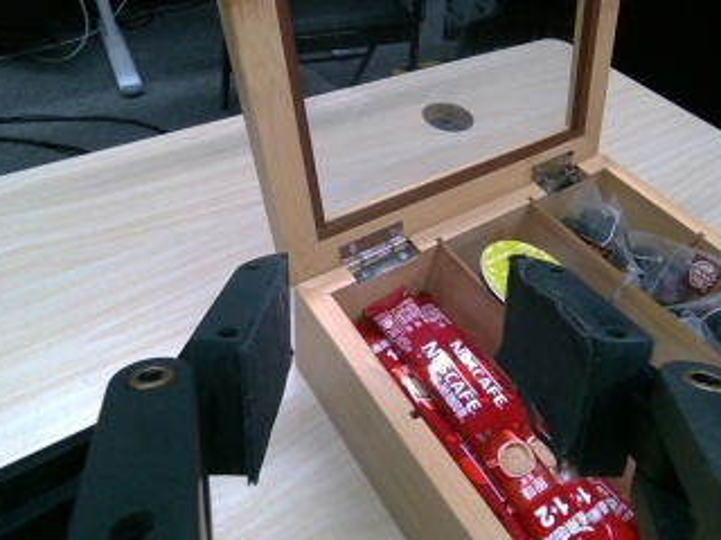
what is distance between the sachets at (456, 383) and the point at (519, 66)
(in m) Reply in plain English.
Answer:
The distance is about 0.181 m.
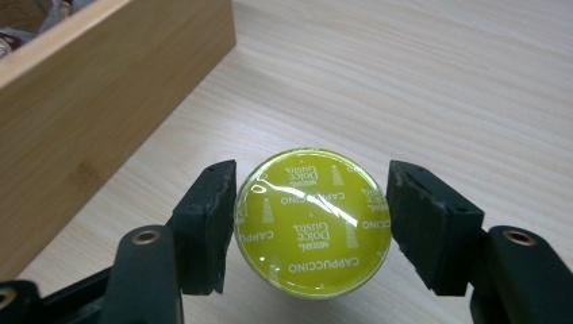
what is distance between the point at (73, 139) and the point at (496, 104)
(in m) Reply in plain English.
Answer:
The distance is about 0.263 m.
